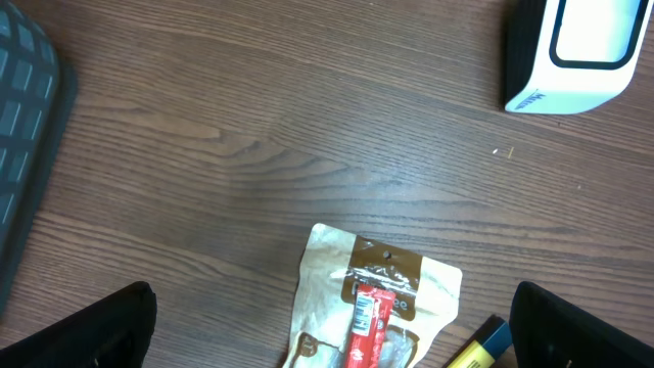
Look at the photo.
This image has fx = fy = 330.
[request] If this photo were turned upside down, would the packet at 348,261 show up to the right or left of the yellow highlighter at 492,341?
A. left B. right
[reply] B
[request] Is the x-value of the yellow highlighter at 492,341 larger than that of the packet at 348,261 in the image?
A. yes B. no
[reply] A
